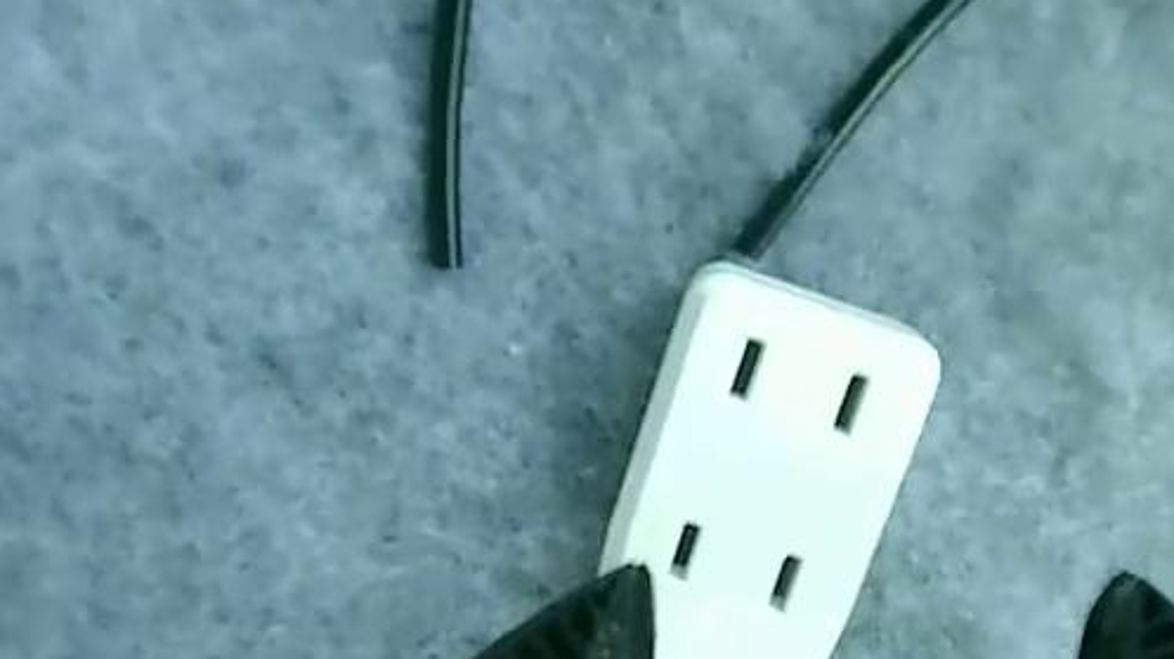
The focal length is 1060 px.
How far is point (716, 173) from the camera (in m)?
0.13
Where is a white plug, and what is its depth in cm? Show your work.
Location: (792, 393)
Edges: (627, 471), (869, 558)
Apparent size = sqrt((869 - 627)^2 + (558 - 471)^2) = 257 px
Actual size ≈ 3.0 cm
Distance from the camera = focal length * actual size / apparent size = 1060 * 3.0 / 257 = 12.4 cm
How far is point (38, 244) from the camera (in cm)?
12.2
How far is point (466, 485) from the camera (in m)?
0.13
